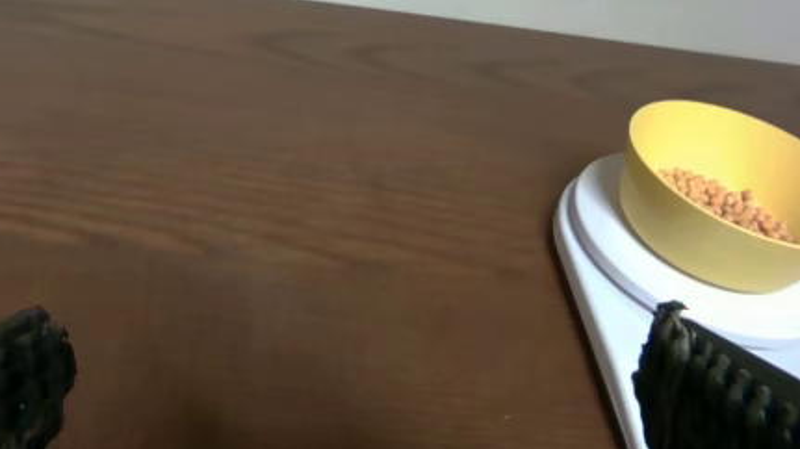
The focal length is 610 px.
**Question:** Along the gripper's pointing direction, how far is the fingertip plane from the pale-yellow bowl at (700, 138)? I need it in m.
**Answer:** 0.248 m from the fingertips.

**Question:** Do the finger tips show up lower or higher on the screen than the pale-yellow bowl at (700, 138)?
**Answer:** The finger tips are lower in the camera image.

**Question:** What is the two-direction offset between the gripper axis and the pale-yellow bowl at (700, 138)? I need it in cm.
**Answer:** You'd move 20.1 cm right and 8.3 cm down.

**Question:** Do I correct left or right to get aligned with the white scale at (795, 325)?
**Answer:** I'd say right.

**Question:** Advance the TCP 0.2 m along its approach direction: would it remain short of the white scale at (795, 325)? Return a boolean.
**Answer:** False

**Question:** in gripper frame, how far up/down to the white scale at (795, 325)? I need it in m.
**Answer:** Move 0.134 m down.

